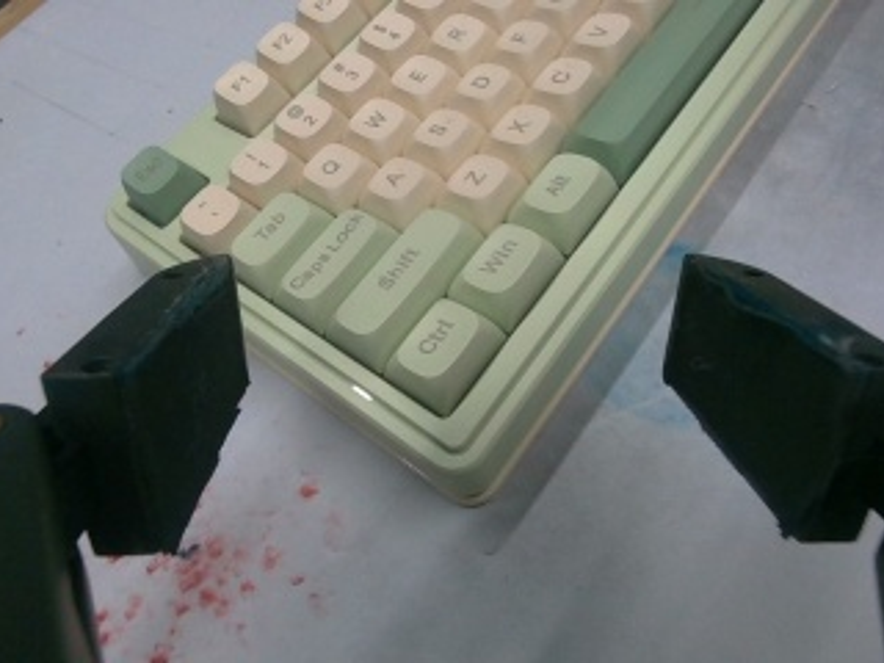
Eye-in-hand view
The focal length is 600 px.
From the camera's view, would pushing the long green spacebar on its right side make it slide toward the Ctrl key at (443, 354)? yes
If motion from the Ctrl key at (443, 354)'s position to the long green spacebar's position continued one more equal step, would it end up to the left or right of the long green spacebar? right
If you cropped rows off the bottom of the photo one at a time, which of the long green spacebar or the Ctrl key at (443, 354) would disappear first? the Ctrl key
